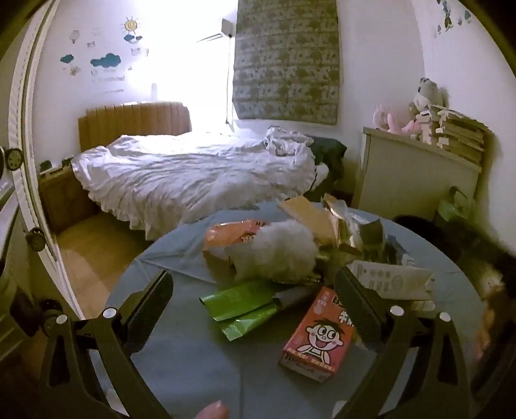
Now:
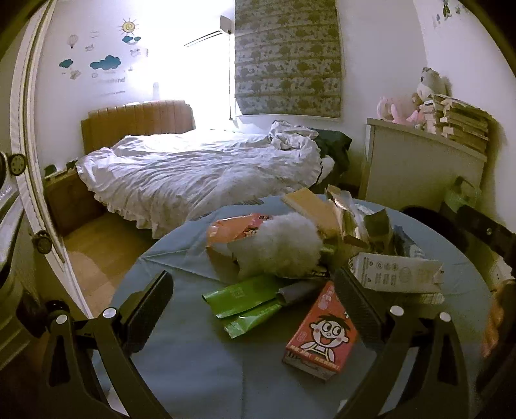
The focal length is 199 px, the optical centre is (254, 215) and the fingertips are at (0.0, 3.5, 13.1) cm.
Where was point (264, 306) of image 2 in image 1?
[261, 310]
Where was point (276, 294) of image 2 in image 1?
[272, 299]
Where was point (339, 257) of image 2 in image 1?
[333, 264]
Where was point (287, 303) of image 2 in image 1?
[284, 307]
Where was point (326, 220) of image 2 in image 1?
[321, 228]
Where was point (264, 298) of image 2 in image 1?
[261, 302]
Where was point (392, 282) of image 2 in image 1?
[385, 289]
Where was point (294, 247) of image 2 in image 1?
[291, 253]
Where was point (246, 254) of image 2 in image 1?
[243, 259]
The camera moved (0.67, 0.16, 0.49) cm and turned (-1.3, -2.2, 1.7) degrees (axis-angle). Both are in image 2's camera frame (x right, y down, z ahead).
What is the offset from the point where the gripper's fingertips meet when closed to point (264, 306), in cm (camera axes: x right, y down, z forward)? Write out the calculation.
Same point in image 1: (261, 310)
Lens distortion: small
Corrected for the turn = (261, 310) rotated by (1.3, 2.2, -1.7) degrees = (271, 304)
Disparity in x = 271 - 264 = 7 px, too small to triangulate
Depth by eye ≈ 17.5 cm
Right of the camera ≈ 1.0 cm
Down from the camera ≈ 8.7 cm
Offset = (right, down, depth) - fingertips = (1.0, 8.7, 17.5) - (0.0, 3.5, 13.1) = (1.0, 5.2, 4.4) cm
Between the fingers? no
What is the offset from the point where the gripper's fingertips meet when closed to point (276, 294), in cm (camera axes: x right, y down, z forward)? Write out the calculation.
Same point in image 1: (272, 299)
Lens distortion: small
Corrected for the turn = (272, 299) rotated by (1.3, 2.2, -1.7) degrees = (282, 293)
Disparity in x = 282 - 276 = 6 px, too small to triangulate
Depth by eye ≈ 17.5 cm
Right of the camera ≈ 2.1 cm
Down from the camera ≈ 7.5 cm
Offset = (right, down, depth) - fingertips = (2.1, 7.5, 17.5) - (0.0, 3.5, 13.1) = (2.1, 4.0, 4.4) cm
Between the fingers? no
